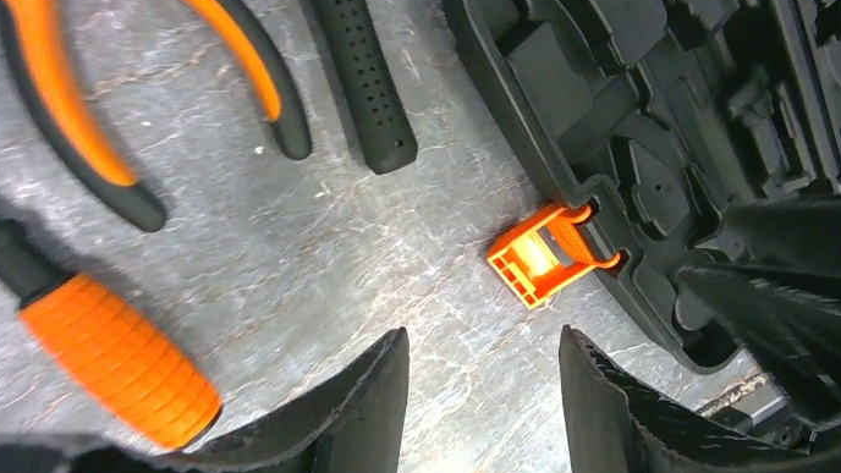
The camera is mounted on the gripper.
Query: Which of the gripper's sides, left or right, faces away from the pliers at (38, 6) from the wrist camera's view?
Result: right
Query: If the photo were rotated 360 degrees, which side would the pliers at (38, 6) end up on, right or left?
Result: left
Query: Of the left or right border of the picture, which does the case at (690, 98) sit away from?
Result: left
